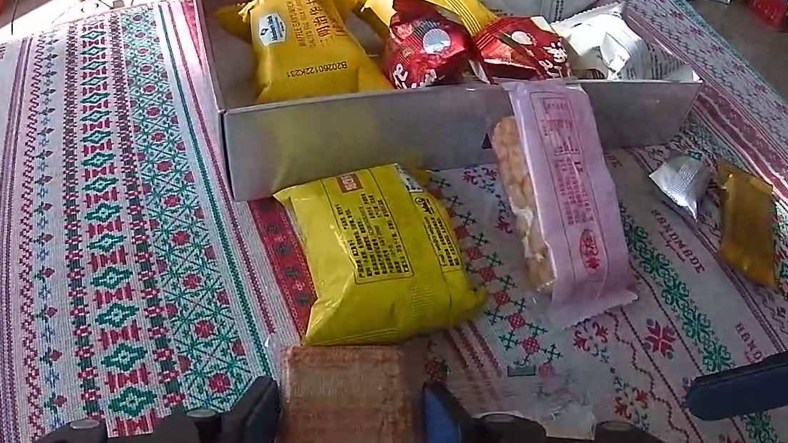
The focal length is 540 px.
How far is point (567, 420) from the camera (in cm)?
16.4
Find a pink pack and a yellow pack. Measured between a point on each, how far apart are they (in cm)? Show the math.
Pink pack: at (567, 195), depth ≈ 18.1 cm
Yellow pack: at (381, 252), depth ≈ 17.0 cm
Offset across the image ≈ 7.2 cm
Depth offset = 18.1 - 17.0 = 1.1 cm
Total distance = √(offset across the image² + depth offset²) = √(7.2² + 1.1²) = 7.3 cm
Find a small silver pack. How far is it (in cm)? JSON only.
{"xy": [681, 185], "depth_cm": 22.4}
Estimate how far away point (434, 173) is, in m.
0.23
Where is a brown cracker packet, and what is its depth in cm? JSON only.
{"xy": [348, 403], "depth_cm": 14.1}
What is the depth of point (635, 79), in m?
0.23
